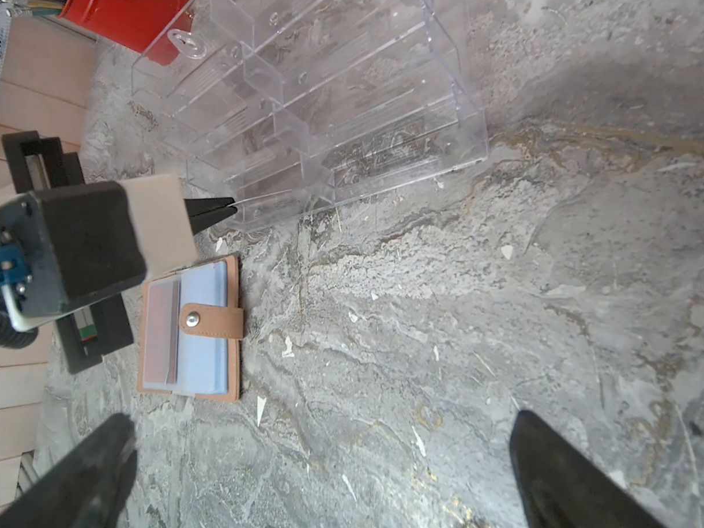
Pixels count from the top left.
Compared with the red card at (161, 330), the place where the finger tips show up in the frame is lower.
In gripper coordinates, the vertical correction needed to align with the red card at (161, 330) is 6.6 inches down.
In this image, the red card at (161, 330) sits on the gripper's left.
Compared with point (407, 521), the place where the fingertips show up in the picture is higher.
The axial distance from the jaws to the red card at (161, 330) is 8.7 inches.
